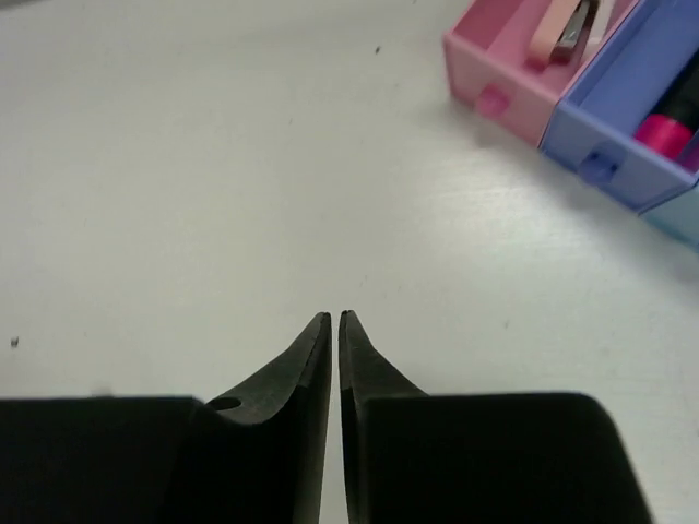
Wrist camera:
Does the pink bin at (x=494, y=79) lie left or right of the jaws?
Right.
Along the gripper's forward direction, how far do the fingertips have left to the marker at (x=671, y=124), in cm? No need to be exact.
~14 cm.
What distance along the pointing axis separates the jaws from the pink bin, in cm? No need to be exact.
~16 cm.
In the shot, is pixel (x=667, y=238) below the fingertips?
No.
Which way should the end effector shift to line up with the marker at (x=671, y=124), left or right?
Right.
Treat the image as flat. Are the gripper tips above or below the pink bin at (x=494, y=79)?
Below.
